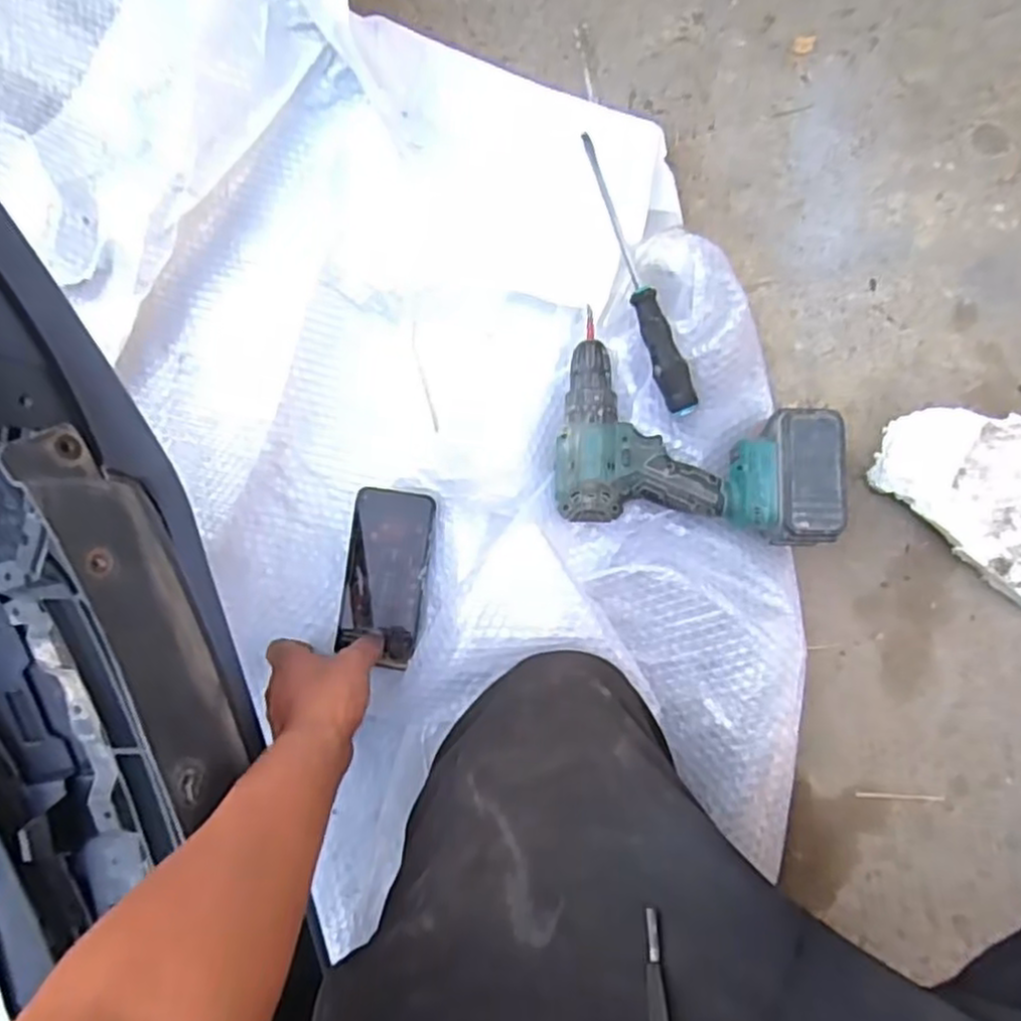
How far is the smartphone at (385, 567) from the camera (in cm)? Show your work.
Opposite edges: (403, 491), (379, 665)
True size parallel to the image plane ≈ 16.4 cm
Size in pixels = √((403 − 379)² + (665 − 491)²) = 176 px
Focal length ≈ 720 px
Distance = focal length × true size / size in pixels = 720 × 16.4 / 176 = 67.1 cm
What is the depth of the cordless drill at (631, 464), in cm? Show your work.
Opposite edges: (556, 441), (844, 441)
True size parallel to the image plane ≈ 25.5 cm
Size in pixels = 844 − 556 = 288 px
Distance = focal length × true size / size in pixels = 720 × 25.5 / 288 = 63.8 cm
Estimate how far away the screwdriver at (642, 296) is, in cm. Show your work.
Opposite edges: (581, 139), (696, 407)
True size parallel to the image plane ≈ 26.1 cm
Size in pixels = √((696 − 581)² + (407 − 139)²) = 292 px
Distance = focal length × true size / size in pixels = 720 × 26.1 / 292 = 64.4 cm
